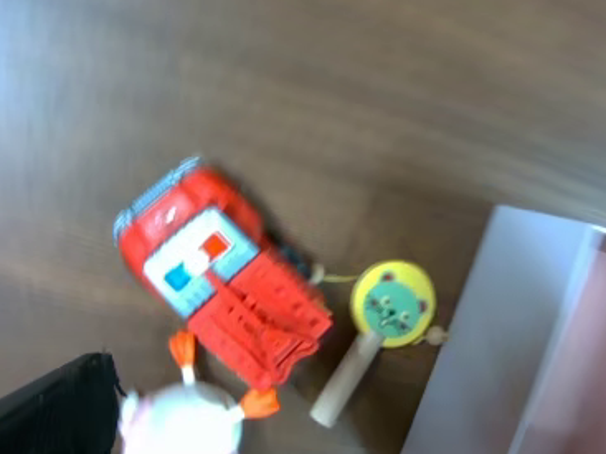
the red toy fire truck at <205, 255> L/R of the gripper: left
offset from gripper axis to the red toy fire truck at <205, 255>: left by 6.9 cm, down by 4.7 cm
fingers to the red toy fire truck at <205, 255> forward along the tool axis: 11.3 cm
